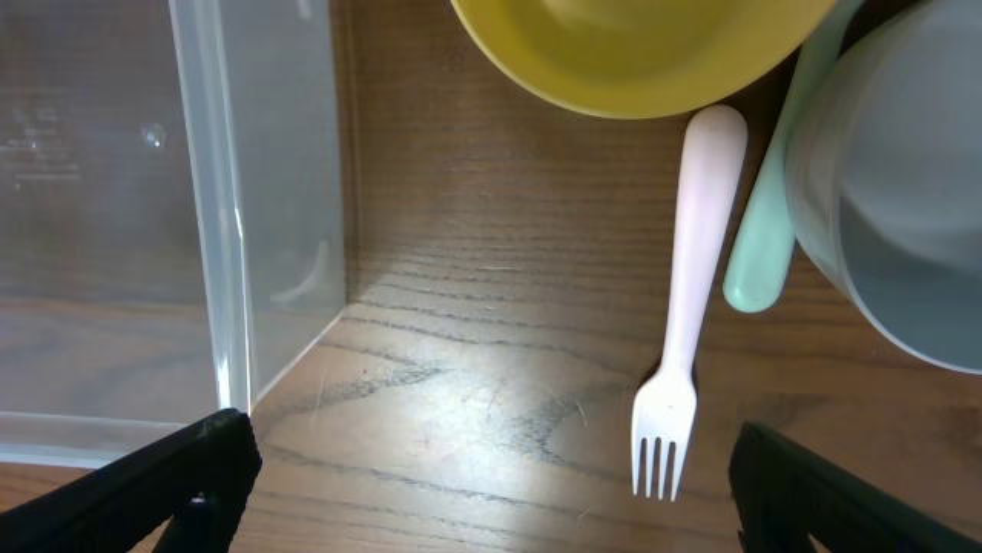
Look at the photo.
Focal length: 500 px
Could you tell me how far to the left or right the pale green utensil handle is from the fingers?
Close to 0.10 m to the right.
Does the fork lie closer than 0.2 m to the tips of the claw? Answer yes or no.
yes
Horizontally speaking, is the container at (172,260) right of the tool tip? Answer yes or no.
no
